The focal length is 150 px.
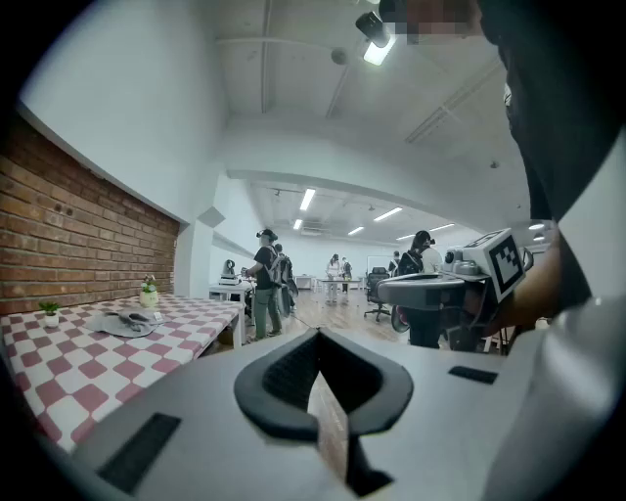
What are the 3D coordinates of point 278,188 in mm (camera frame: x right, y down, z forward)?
(-928, -1593, 3384)

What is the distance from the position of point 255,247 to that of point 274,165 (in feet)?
11.28

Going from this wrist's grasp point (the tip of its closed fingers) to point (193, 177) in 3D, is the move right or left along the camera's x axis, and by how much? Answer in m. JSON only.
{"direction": "left", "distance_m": 1.231}

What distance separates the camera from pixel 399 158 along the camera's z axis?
198.6 cm

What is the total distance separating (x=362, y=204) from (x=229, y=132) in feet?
11.48

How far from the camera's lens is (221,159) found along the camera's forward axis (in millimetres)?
1431

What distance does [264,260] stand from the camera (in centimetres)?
180.8

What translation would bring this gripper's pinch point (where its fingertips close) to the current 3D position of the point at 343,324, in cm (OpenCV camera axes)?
(51.3, 129.3, 251.5)

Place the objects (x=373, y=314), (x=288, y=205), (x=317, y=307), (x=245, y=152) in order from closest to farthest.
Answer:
(x=245, y=152) < (x=373, y=314) < (x=317, y=307) < (x=288, y=205)

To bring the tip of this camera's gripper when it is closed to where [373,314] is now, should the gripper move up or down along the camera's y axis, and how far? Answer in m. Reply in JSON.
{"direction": "down", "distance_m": 1.347}

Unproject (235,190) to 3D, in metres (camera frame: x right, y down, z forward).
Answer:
(-1.487, -1.162, 2.400)

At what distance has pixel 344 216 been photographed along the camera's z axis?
4.76m

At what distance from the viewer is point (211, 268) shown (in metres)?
2.02

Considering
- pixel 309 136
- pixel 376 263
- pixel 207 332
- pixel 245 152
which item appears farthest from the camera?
pixel 376 263

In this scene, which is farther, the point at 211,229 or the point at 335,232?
the point at 335,232

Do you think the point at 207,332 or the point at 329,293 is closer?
the point at 207,332

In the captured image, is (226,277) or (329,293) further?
(329,293)

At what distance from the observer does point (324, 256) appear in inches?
197.63

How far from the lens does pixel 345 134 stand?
180.5 cm

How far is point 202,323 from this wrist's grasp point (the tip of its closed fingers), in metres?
0.76

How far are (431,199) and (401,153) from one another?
0.94m

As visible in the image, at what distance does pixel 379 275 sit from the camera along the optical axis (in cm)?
319.8

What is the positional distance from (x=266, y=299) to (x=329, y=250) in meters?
3.50

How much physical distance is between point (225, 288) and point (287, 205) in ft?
10.61

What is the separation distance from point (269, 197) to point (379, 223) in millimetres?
3568

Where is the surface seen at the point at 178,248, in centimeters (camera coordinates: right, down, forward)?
(-137.9, -5.4, 116.6)

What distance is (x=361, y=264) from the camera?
4.90 metres
